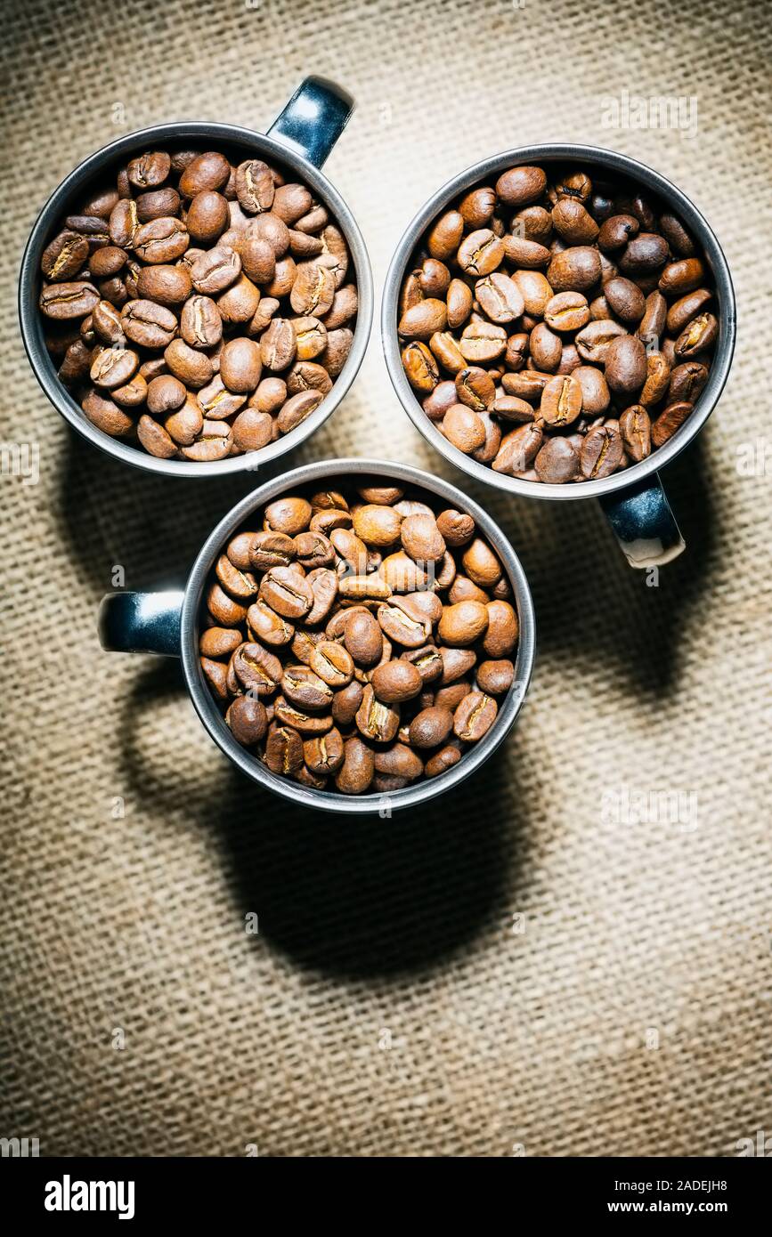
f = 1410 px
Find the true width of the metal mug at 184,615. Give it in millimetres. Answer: It measures about 71 mm.
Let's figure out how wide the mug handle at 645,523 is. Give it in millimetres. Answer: That'd be about 13 mm.
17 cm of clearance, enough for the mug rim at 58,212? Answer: yes
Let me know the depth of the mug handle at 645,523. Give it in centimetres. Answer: I'd say 29.0 cm.
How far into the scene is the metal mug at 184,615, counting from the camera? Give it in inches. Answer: Roughly 11.5 in.
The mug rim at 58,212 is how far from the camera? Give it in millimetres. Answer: About 297 mm from the camera.
